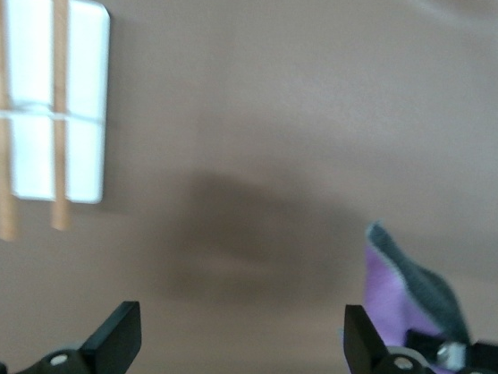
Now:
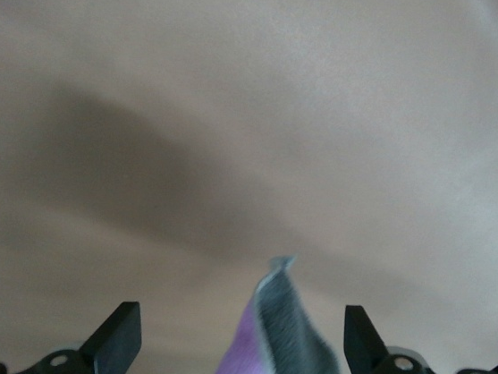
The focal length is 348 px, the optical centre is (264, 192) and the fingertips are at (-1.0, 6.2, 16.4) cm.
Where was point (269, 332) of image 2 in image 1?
[386, 252]
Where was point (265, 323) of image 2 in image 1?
[381, 248]
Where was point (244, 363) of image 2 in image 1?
[379, 274]
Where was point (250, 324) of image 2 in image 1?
[372, 252]
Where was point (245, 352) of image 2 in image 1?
[377, 268]
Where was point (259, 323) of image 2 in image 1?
[377, 249]
